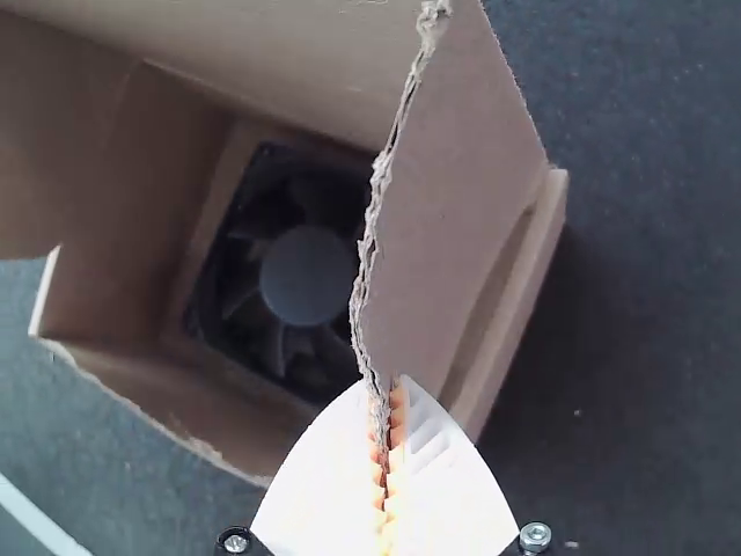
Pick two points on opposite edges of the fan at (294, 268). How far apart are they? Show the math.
Real size ≈ 10.1 cm
Opposite edges: (263, 374), (326, 164)
Size in the image = √((326 - 263)² + (374 - 164)²) = 219 px
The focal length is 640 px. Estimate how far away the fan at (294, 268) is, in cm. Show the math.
Depth = focal length × real size / size in the image = 640 × 10.1 / 219 = 29.5 cm
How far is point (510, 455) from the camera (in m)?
0.270
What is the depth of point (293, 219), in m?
0.282
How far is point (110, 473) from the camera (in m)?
0.345
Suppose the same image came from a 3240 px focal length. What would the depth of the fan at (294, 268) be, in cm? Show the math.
Depth = focal length × real size / size in the image = 3240 × 10.1 / 219 = 149.4 cm
